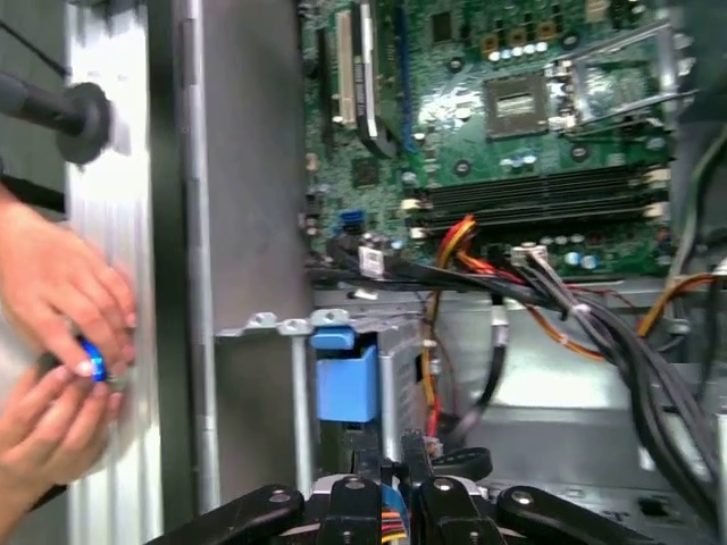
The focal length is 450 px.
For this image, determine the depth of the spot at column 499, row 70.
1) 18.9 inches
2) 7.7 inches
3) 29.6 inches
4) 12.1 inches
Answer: 4)
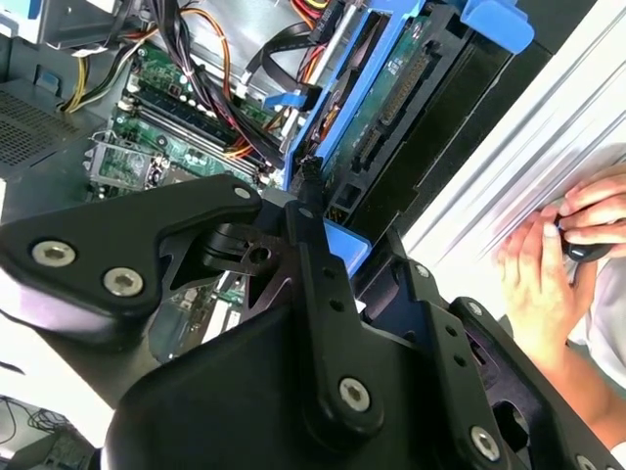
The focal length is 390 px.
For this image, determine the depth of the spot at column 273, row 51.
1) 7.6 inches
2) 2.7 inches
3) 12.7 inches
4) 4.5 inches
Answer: 3)
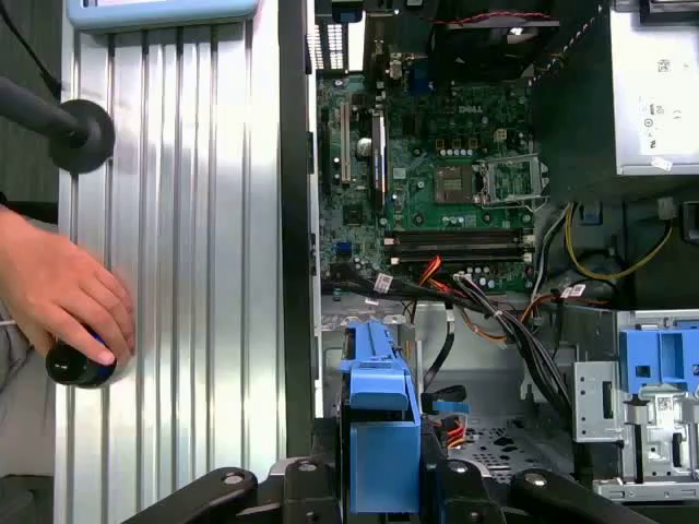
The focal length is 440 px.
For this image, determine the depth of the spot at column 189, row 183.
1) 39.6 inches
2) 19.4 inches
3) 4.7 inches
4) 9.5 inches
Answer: 2)
